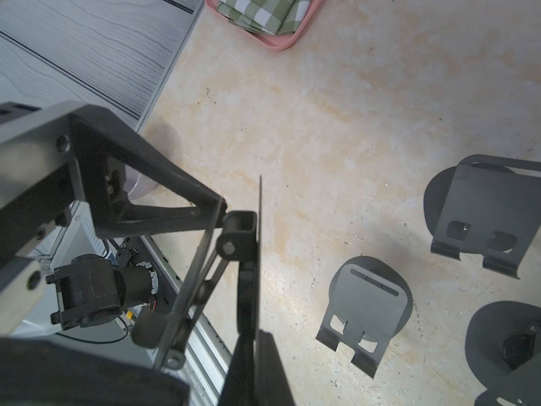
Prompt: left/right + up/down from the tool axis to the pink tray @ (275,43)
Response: 2.4 cm right; 10.9 cm up

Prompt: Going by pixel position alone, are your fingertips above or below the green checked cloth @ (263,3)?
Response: below

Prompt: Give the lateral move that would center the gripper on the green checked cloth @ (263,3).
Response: 0.5 cm right

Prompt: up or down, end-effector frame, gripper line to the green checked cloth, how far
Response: 15.9 cm up

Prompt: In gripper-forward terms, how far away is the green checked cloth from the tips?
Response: about 38.6 cm

